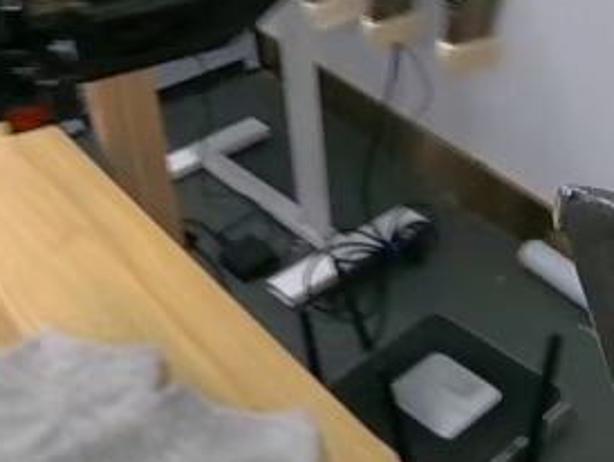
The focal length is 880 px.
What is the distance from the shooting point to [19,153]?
61.7 cm

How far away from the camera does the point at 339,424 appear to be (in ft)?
1.353

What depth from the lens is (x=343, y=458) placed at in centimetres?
39.8

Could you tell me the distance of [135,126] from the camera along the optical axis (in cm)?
60.6

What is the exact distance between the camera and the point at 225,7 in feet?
0.878

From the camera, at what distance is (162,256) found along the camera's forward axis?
1.686 feet

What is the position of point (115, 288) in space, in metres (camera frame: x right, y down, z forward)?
(-0.108, 0.033, 0.494)

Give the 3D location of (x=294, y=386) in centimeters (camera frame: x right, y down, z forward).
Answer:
(-0.7, 7.3, 43.0)

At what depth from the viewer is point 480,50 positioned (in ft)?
0.901

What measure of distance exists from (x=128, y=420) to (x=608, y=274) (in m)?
0.328

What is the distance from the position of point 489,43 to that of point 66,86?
0.131m

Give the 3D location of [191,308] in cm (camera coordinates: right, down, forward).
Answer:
(-6.2, 4.1, 47.7)

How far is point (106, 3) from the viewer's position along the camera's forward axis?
0.253 meters

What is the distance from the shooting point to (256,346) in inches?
17.76
